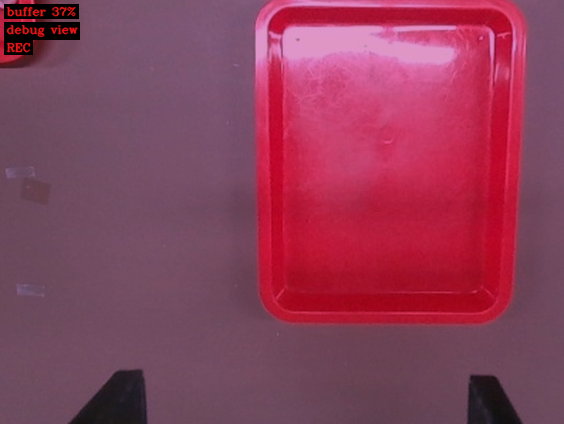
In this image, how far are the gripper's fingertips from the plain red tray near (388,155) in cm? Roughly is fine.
43
